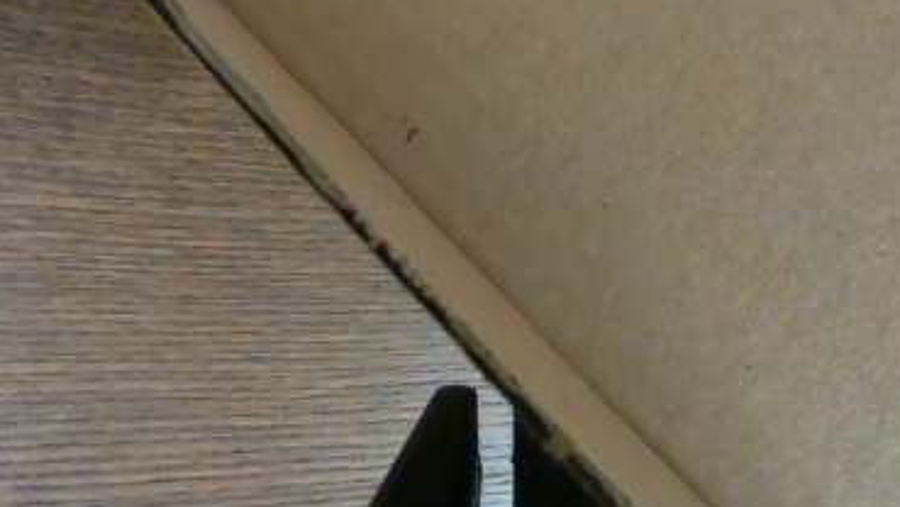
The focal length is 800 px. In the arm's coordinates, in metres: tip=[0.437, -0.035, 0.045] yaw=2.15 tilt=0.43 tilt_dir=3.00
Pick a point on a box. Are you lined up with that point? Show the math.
Box: at (735, 10)
Spot straight below the gripper: (416, 284)
Gap right in the picture: about 0.064 m
Gap up in the picture: about 0.052 m
Picture right, in the arm's axes = (cos(yaw), sin(yaw)) = (cos(2.15), sin(2.15)) = (-0.547, 0.837)
Picture up, in the arm's axes = (-sin(yaw), cos(yaw)) = (-0.837, -0.547)
Move = gap right * picture right + gap up * picture up = 0.064 * (-0.547, 0.837) + 0.052 * (-0.837, -0.547) = (-0.079, 0.025) m
Target = tip + move = (0.437, -0.035) + (-0.079, 0.025) = (0.358, -0.010) m
Length of the move = sqrt((-0.079)^2 + 0.025^2) = 0.083 m
Lined up (within 0.02 m)? 0.083 >= 0.02, so no
